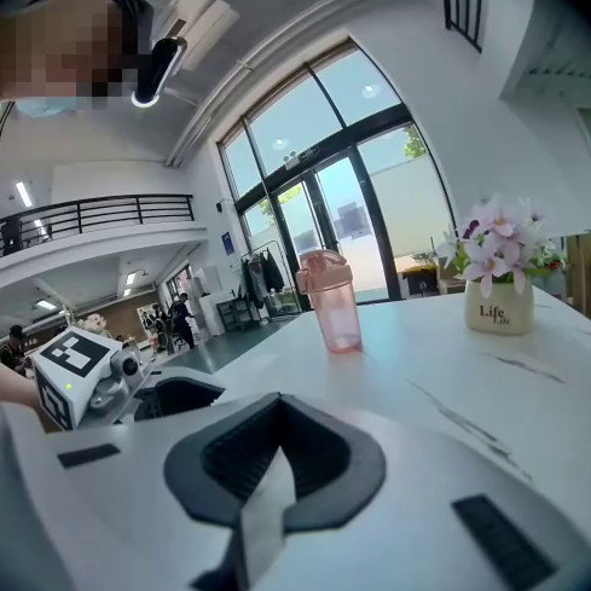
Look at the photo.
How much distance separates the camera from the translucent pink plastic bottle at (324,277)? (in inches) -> 10.6
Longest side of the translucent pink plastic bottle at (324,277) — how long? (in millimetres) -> 175
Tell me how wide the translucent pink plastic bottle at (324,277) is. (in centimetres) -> 7.0
